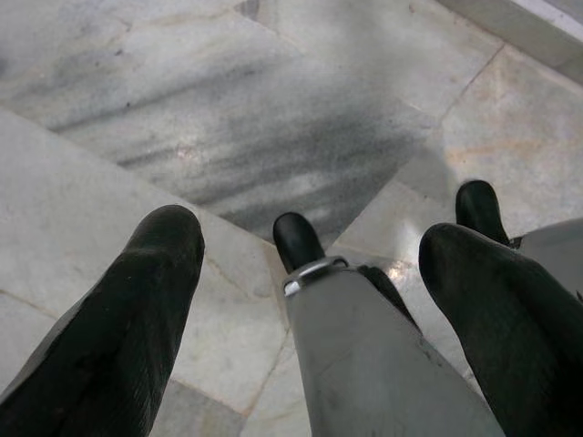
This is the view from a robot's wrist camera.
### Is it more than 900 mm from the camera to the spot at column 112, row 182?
no

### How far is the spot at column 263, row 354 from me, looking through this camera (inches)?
Roughly 24.7 in from the viewpoint.

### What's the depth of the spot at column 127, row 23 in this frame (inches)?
That's 23.8 in.

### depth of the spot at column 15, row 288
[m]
Its depth is about 0.610 m.

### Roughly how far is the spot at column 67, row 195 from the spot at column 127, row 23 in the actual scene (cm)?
Just about 30.1 cm.

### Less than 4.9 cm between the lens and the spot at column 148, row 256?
no

